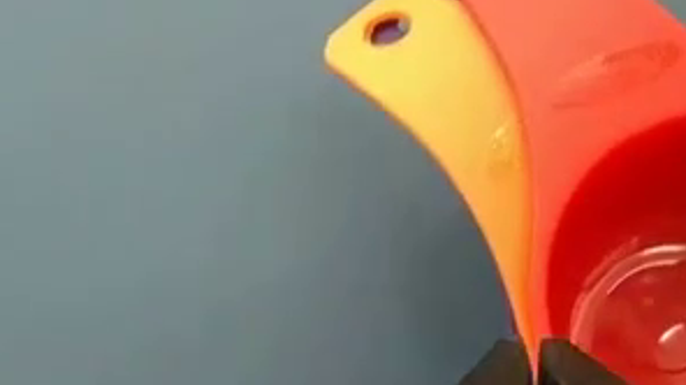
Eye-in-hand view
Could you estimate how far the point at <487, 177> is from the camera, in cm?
The camera is 13.1 cm from the point at <487, 177>.

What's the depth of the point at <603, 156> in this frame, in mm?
It's roughly 127 mm from the lens.

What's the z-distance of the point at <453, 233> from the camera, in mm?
Close to 189 mm.

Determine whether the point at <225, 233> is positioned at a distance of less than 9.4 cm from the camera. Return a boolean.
False

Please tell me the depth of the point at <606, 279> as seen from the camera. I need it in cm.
It's roughly 14.5 cm from the lens.

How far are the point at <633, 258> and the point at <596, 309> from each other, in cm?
It's about 1.3 cm.

